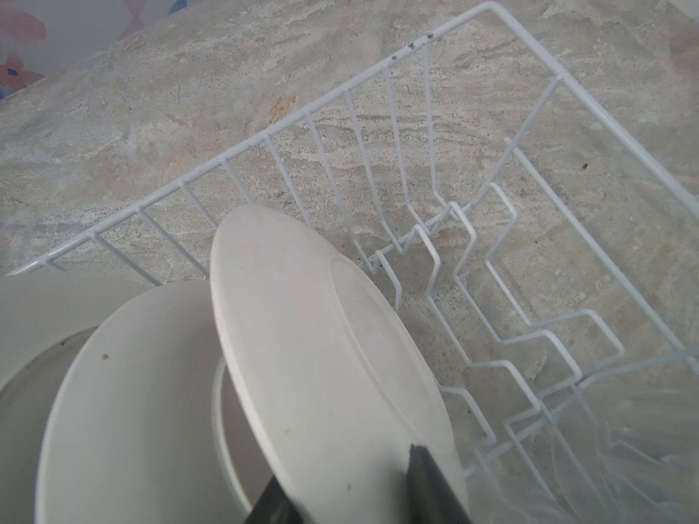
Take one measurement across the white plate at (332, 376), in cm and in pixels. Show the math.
Real span ≈ 10.8 cm
Edges: (228, 215), (408, 516)
Span in the image = sqrt((408 - 228)^2 + (516 - 215)^2) = 351 px
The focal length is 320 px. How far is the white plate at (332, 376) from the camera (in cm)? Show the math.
Distance = focal length * real span / span in the image = 320 * 10.8 / 351 = 9.8 cm
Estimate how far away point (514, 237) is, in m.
0.26
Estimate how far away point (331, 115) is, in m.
0.32
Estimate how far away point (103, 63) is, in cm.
36.8
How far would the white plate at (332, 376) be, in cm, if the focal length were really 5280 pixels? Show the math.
Distance = focal length * real span / span in the image = 5280 * 10.8 / 351 = 162.5 cm
